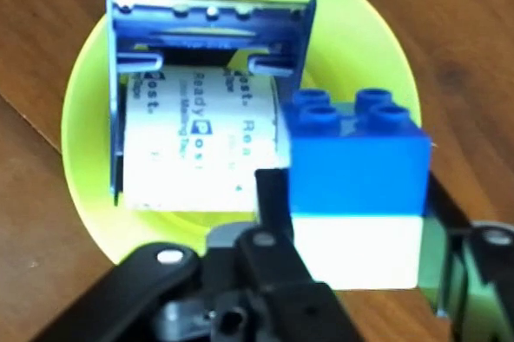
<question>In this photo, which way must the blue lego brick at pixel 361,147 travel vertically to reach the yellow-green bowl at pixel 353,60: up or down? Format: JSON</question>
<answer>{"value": "up"}</answer>
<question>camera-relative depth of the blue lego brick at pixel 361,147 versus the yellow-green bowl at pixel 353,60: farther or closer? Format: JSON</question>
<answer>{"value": "closer"}</answer>
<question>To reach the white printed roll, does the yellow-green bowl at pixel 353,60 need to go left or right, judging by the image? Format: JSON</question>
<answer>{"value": "left"}</answer>
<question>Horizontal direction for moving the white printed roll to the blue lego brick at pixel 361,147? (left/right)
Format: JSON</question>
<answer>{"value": "right"}</answer>
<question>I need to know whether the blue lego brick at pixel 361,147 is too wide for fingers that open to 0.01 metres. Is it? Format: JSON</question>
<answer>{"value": true}</answer>
